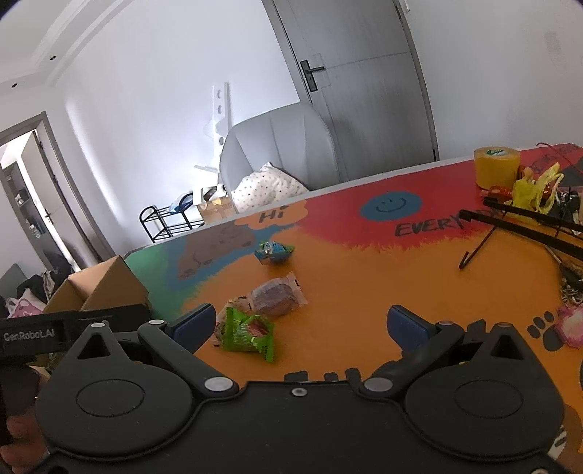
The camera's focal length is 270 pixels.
Which would the camera see as farther away: pixel (507, 215) or pixel (320, 110)?
Answer: Pixel (320, 110).
For this image, determine the depth of pixel (148, 135). In cm, please.
Answer: 191.6 centimeters.
How much distance separates the camera from pixel (420, 240)? In cm, please.
Answer: 30.2 centimeters.
i need the depth for pixel (200, 29)
In cm, please.
Answer: 142.6 centimeters.
how far is it pixel (320, 110) to pixel (475, 132)
In cm, please.
Answer: 105.2 centimeters.
distance from camera to pixel (246, 137)? In cm, please.
Answer: 103.8 centimeters.
please estimate depth for pixel (475, 132)
In cm, please.
Answer: 103.6 centimeters.
